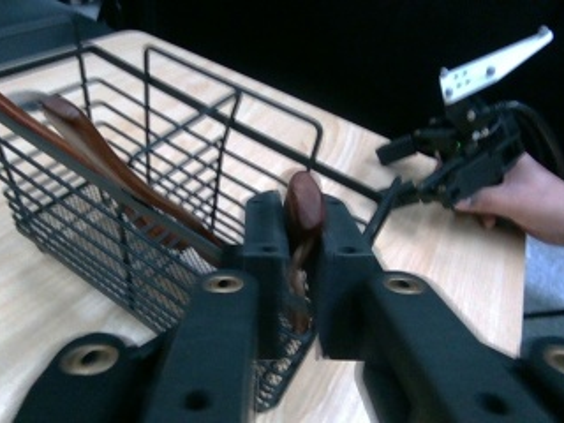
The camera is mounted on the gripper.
Say the depth of pixel x=512, y=298. (in centimetres)
About 33.5 centimetres
Given 60 centimetres, is pixel x=422, y=51 nearer the camera than that? True or false?
False
What's the as-the-crow-flies distance from pixel x=422, y=51 to pixel x=191, y=20? (in centimetres)
About 88.1 centimetres
How far away from the viewer does pixel x=496, y=235 sit? (in centimetres)
About 39.5 centimetres
Tell me the distance from the viewpoint to pixel x=432, y=259. (in centimetres)
About 35.0 centimetres
